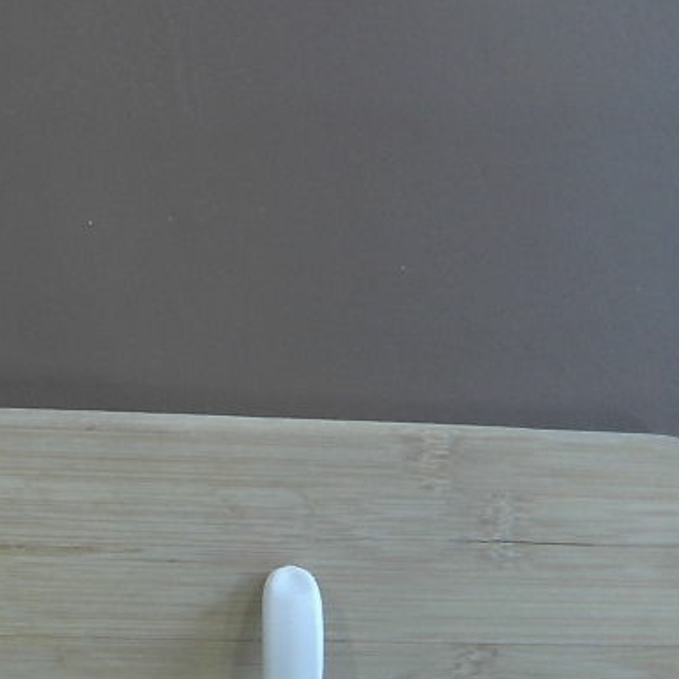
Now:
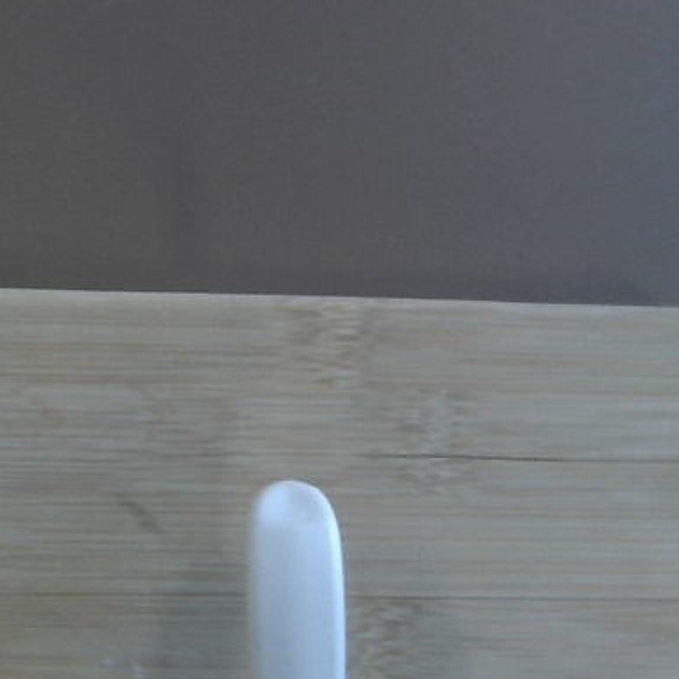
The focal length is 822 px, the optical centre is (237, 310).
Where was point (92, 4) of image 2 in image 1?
[257, 213]
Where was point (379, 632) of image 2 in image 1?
[467, 669]
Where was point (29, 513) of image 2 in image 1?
[220, 581]
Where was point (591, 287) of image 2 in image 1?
[605, 418]
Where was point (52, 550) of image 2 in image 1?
[236, 608]
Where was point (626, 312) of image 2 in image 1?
[633, 439]
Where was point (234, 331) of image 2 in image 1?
[364, 450]
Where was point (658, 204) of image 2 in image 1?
[650, 360]
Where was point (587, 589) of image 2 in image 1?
[611, 638]
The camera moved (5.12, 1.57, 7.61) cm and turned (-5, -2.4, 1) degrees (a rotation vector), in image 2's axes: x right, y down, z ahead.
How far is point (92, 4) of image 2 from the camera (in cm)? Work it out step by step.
Same point in image 1: (257, 213)
Lens distortion: small
With the camera's turn undone = (257, 213) rotated by (5, 2.4, -1) degrees = (290, 138)
Shift in x = 290 − 92 = 198 px
Pixels from centre = 290 − 237 = 53 px
Depth = (focal length × move right − pixels from centre × move ahead) ÷ shift = (822 × 5.12 − 53 × 7.61) ÷ 198 = (4208.64 − 403.33) ÷ 198 = 3805.31 ÷ 198 = 19.2 cm
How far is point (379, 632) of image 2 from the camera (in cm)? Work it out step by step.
Same point in image 1: (467, 669)
Lens distortion: small
With the camera's turn undone = (467, 669) rotated by (5, 2.4, -1) degrees = (502, 586)
Shift in x = 502 − 379 = 123 px
Pixels from centre = 502 − 237 = 265 px
Depth = (focal length × move right − pixels from centre × move ahead) ÷ shift = (822 × 5.12 − 265 × 7.61) ÷ 123 = (4208.64 − 2016.65) ÷ 123 = 2191.99 ÷ 123 = 17.8 cm
